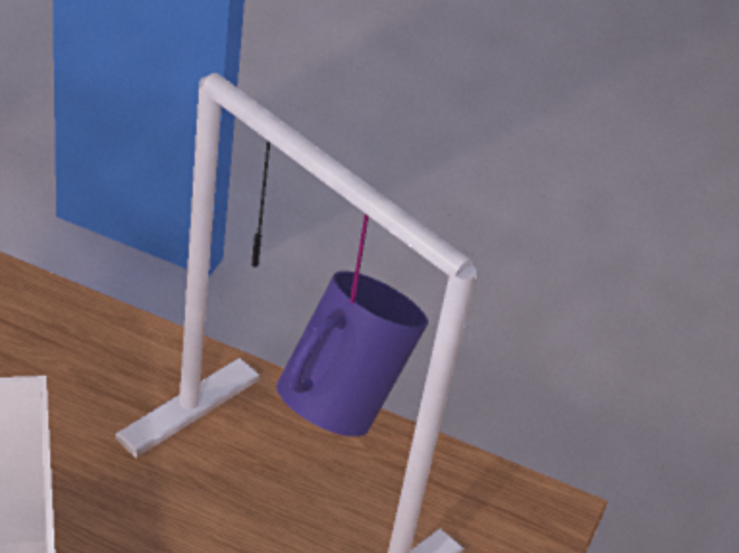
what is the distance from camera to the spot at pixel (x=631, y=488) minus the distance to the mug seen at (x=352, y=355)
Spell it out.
One hundred sixteen centimetres
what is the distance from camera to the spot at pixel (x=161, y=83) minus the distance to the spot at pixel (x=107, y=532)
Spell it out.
One hundred centimetres
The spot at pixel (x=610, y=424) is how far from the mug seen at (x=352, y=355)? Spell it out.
One hundred thirty-two centimetres
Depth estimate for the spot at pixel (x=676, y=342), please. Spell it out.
Two hundred seventy-five centimetres
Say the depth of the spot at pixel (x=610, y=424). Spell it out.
Two hundred fifty-nine centimetres
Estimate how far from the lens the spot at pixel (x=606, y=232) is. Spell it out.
Two hundred ninety-two centimetres
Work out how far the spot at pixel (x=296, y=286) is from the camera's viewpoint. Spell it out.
Two hundred seventy-three centimetres
